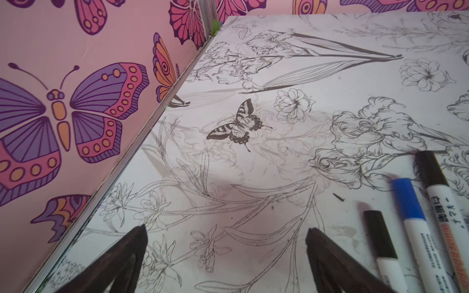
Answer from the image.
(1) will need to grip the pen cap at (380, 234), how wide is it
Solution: 1.5 cm
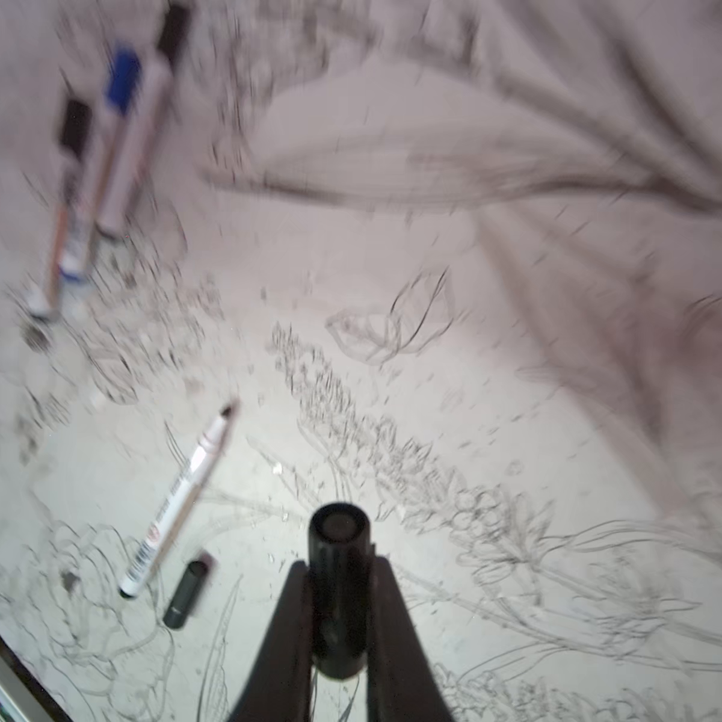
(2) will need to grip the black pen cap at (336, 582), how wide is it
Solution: 1.2 cm
